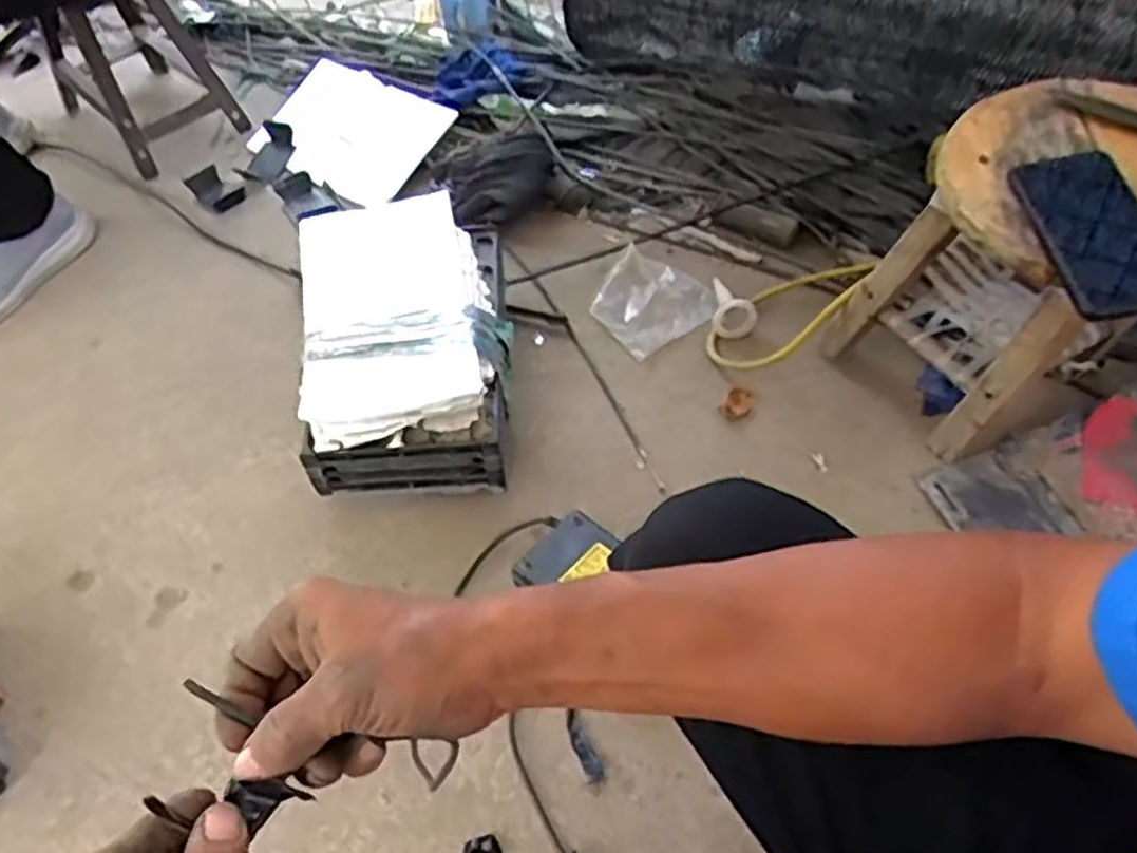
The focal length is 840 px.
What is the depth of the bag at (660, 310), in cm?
98.3
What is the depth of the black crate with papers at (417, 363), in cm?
88.8
